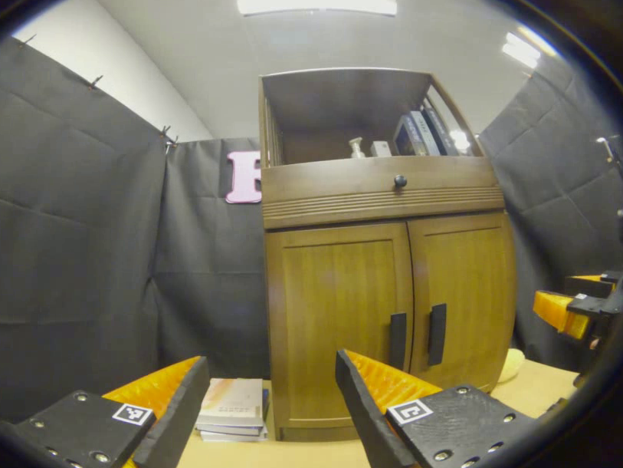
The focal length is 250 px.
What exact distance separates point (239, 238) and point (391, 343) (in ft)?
2.926

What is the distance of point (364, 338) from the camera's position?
1.495 feet

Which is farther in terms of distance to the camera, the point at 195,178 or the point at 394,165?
the point at 195,178

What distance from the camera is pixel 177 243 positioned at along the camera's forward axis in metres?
1.024

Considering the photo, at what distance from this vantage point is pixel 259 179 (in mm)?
1230

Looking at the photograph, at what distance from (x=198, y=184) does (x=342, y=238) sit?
98.7cm

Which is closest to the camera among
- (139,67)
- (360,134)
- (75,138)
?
(75,138)

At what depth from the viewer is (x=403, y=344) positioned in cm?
41.1

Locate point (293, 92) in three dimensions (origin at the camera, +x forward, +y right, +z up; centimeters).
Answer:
(77.5, -4.4, 59.8)

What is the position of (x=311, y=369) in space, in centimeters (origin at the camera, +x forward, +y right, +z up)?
(44.6, 1.2, -32.2)

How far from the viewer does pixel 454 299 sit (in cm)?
45.6

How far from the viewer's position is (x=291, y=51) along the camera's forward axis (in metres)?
1.695

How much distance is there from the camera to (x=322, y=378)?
17.37 inches

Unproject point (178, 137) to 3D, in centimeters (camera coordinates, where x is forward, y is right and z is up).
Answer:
(132.7, -85.0, 73.5)

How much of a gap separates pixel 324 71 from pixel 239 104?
7.261 ft

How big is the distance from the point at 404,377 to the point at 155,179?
1355mm

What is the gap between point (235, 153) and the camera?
1.272 m

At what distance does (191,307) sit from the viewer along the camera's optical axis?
0.954m

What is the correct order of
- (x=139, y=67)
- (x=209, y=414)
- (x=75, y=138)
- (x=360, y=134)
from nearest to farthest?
(x=209, y=414)
(x=75, y=138)
(x=360, y=134)
(x=139, y=67)

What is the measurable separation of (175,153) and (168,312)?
3.349 ft

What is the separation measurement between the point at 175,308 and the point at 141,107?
1.798 meters

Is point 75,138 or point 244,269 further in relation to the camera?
point 244,269

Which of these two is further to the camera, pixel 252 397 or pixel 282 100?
pixel 282 100
